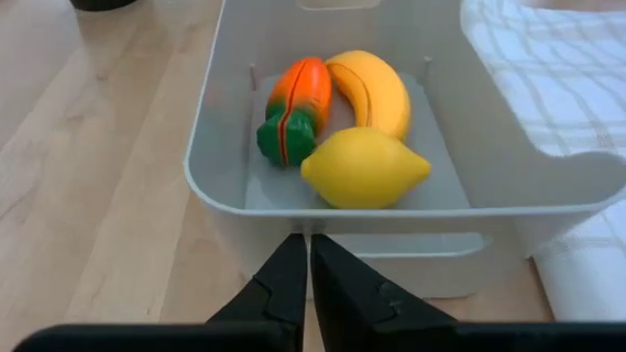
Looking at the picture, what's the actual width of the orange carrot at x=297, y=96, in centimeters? Something like 3.7 centimeters.
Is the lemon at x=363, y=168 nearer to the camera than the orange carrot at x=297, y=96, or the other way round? I'd say the lemon.
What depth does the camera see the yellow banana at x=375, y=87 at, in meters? About 0.211 meters.
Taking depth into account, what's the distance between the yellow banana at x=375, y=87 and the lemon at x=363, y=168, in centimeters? roughly 6.6 centimeters
